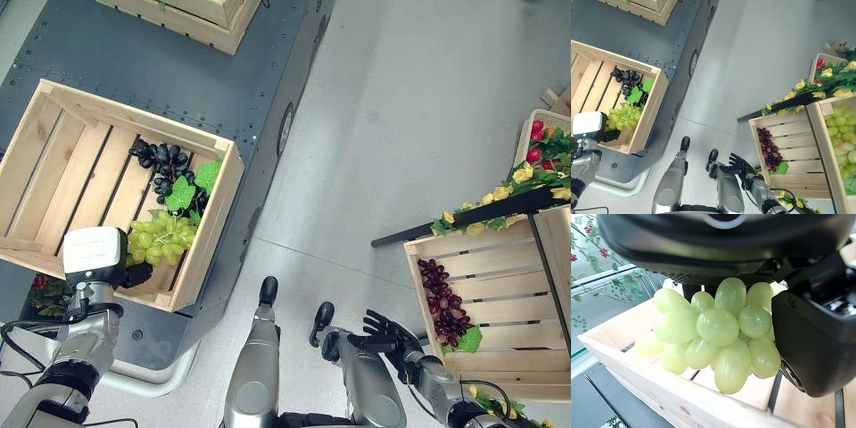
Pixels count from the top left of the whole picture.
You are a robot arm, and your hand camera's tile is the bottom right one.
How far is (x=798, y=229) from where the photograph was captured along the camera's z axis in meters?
0.040

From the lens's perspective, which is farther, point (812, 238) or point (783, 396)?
point (783, 396)

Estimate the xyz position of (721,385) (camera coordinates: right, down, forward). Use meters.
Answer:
(0.001, 0.035, 0.077)

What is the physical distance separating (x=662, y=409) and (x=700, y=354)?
126mm

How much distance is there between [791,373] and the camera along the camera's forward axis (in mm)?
81

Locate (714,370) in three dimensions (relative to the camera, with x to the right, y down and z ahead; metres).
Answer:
(-0.003, 0.029, 0.085)

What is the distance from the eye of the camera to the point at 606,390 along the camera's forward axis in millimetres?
296

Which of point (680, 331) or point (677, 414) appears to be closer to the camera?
point (680, 331)

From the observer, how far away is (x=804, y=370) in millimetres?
69

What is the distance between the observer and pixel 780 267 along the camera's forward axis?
0.187 ft

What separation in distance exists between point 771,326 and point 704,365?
48 millimetres

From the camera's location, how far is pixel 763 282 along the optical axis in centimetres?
8.8

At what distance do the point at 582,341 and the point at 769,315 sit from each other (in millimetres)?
264

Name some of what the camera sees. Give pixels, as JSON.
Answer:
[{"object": "green grapes", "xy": [713, 330]}]

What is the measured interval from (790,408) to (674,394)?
0.147 meters

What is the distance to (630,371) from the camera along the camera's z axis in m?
0.118

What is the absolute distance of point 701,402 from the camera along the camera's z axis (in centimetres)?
6.8
